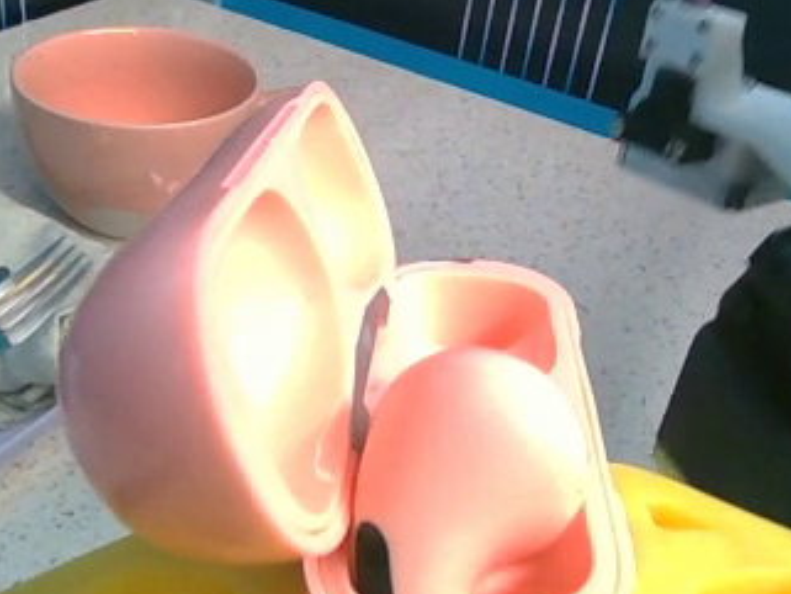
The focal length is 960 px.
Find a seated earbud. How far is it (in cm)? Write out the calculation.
Pixel: (474, 459)
Edges: (356, 483), (585, 483)
Apparent span = 585 - 356 = 229 px
Actual span ≈ 1.5 cm
Distance = focal length × actual span / apparent span = 960 × 1.5 / 229 = 6.3 cm
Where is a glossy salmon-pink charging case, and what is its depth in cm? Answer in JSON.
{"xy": [210, 361], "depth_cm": 5.1}
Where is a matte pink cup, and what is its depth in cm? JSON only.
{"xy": [129, 104], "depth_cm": 51.4}
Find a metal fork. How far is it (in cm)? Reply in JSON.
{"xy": [18, 306], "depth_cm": 38.4}
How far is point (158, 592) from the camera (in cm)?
6.7
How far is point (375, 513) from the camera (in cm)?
6.0
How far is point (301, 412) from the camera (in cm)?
6.5
